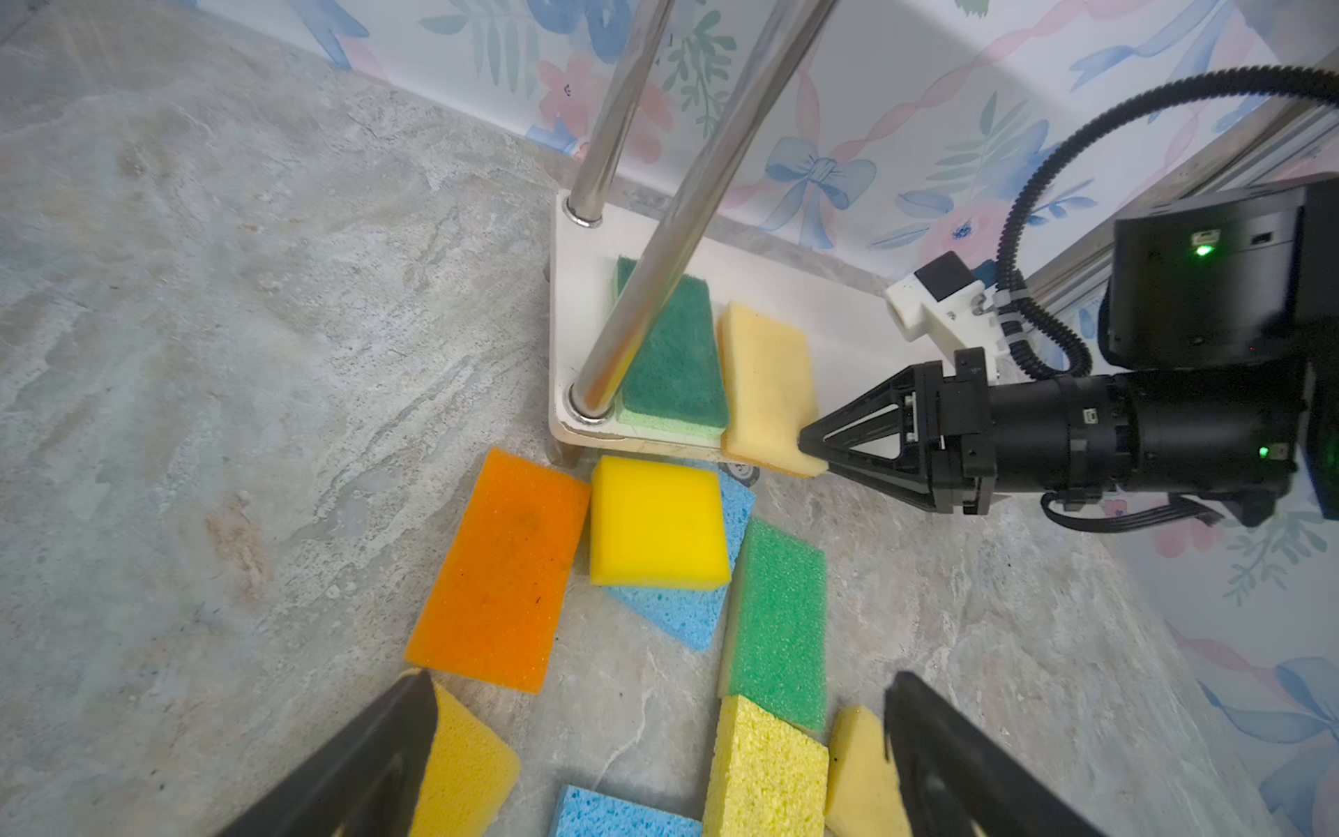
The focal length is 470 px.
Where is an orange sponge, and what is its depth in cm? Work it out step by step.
Location: (485, 629)
Edge pixels: (448, 554), (566, 586)
Apparent span = √((566 - 448)² + (586 - 554)²) = 122 px
Real span ≈ 6.5 cm
Distance = focal length × real span / apparent span = 470 × 6.5 / 122 = 25.0 cm
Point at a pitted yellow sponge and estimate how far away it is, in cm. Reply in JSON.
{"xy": [769, 765], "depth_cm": 26.7}
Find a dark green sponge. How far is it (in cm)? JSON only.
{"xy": [671, 396], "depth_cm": 28.0}
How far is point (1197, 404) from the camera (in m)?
0.21
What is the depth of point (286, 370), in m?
0.28
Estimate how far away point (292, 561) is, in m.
0.24
